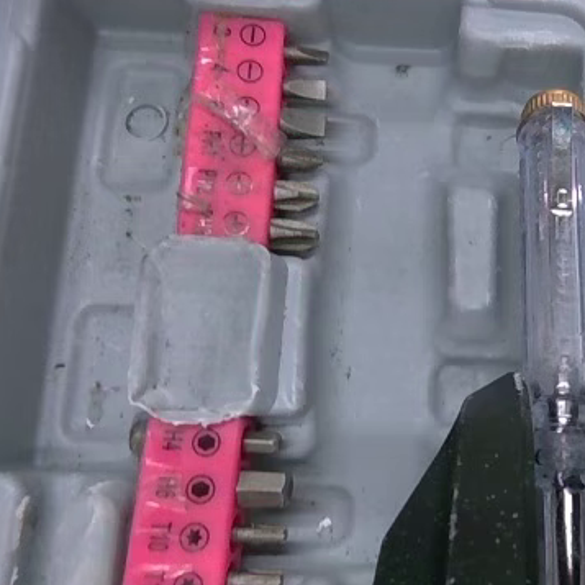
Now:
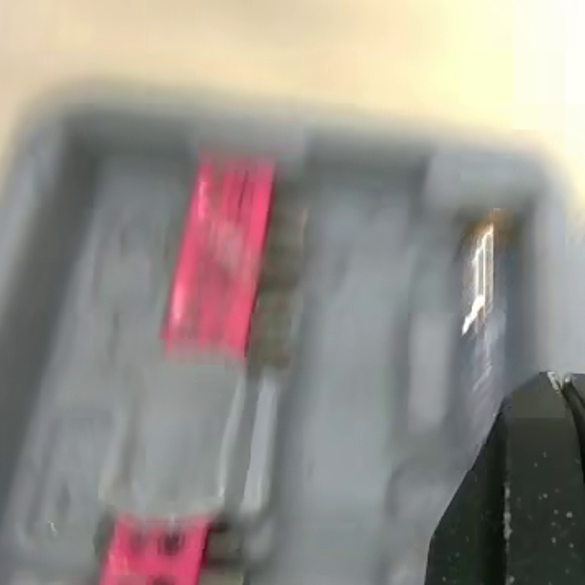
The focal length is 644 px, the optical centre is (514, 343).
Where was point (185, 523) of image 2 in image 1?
[219, 423]
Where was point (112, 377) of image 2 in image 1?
[131, 269]
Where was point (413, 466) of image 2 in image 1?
[459, 357]
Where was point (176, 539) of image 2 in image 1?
[211, 439]
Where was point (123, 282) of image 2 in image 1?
[132, 164]
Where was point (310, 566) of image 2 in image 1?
[354, 464]
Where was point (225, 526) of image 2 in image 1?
[261, 424]
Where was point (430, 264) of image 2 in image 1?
[468, 130]
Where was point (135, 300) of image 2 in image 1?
[147, 184]
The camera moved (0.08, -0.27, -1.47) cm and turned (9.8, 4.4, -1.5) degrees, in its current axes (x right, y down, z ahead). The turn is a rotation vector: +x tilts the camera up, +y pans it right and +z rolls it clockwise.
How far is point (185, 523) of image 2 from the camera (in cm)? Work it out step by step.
In image 1: (219, 423)
Lens distortion: small
With the camera's turn undone = (219, 423) rotated by (-9.8, -4.4, 1.5) degrees = (141, 535)
Parallax in x = 141 − 185 = -44 px
Pixels from centre = 141 − 514 = -373 px
Depth = (focal length × move right − pixels from centre × move ahead) / parallax = (644 × 0.08 − (-373) × (-1.47)) / (-44) = (51.52 − 548.31) / (-44) = -496.79 / (-44) = 11.3 cm
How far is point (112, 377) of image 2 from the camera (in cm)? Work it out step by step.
In image 1: (131, 269)
Lens distortion: small
With the camera's turn undone = (131, 269) rotated by (-9.8, -4.4, 1.5) degrees = (64, 368)
Parallax in x = 64 − 112 = -48 px
Pixels from centre = 64 − 514 = -450 px
Depth = (focal length × move right − pixels from centre × move ahead) / parallax = (644 × 0.08 − (-450) × (-1.47)) / (-48) = (51.52 − 661.5) / (-48) = -609.98 / (-48) = 12.7 cm
